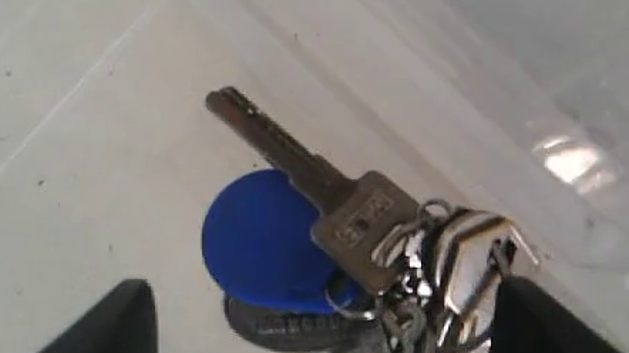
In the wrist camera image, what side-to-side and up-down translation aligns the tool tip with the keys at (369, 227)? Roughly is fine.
right 1 cm / up 0 cm
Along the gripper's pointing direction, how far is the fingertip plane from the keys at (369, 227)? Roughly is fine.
3 cm
